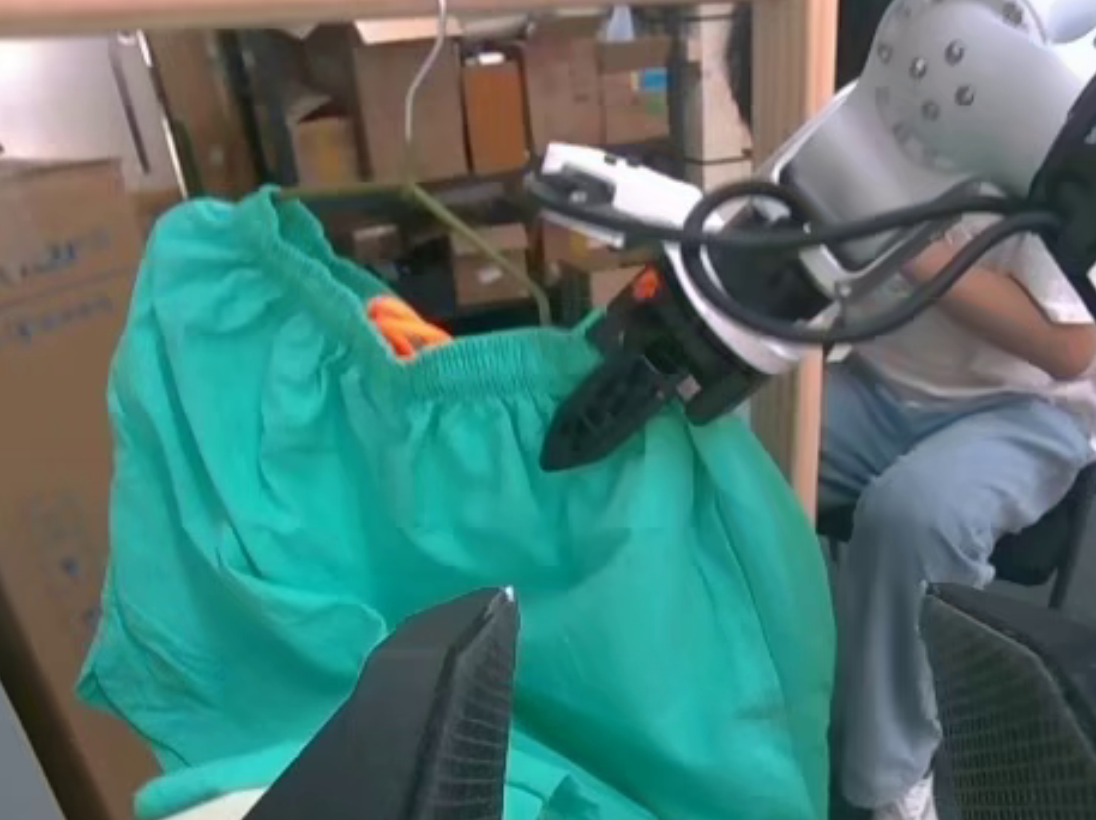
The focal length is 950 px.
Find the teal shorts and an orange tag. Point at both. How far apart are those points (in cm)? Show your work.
Teal shorts: at (478, 552), depth ≈ 41.0 cm
Orange tag: at (408, 322), depth ≈ 41.6 cm
Difference across the image ≈ 10.6 cm
Depth difference = 41.6 − 41.0 = 0.6 cm
Distance = √(difference across the image² + depth difference²) = √(10.6² + 0.6²) = 10.6 cm
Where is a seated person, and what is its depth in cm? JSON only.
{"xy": [955, 408], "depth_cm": 119.6}
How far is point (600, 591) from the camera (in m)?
0.388
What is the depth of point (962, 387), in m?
1.189
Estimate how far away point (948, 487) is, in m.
1.064
